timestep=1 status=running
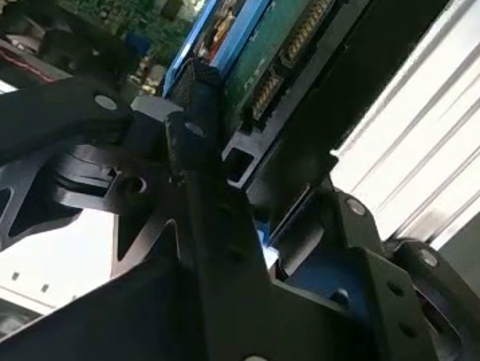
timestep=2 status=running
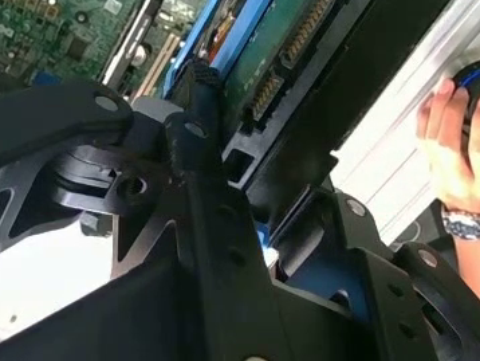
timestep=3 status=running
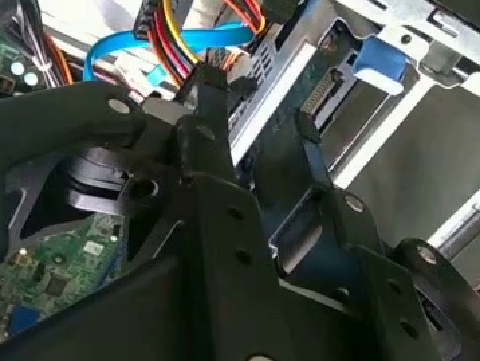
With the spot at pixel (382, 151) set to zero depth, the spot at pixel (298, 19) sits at -3.8 in.
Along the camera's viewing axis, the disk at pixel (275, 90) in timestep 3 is 7.3 in out.
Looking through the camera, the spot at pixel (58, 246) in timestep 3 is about 15.8 in away.
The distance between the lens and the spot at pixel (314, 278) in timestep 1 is 4.6 in.
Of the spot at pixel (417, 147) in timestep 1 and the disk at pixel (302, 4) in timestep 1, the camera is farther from the spot at pixel (417, 147) in timestep 1.
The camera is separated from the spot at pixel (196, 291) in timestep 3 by 3.0 in.
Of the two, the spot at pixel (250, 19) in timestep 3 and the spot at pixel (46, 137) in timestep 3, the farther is the spot at pixel (250, 19) in timestep 3.
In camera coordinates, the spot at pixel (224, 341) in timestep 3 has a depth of 2.6 in.
